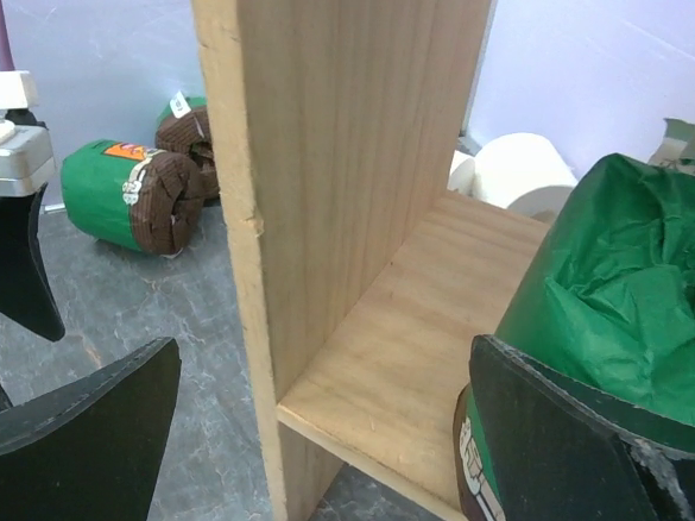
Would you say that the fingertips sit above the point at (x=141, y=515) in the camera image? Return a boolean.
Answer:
true
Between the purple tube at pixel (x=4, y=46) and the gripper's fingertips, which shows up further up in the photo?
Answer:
the purple tube at pixel (x=4, y=46)
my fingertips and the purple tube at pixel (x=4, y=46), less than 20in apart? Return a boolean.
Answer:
true
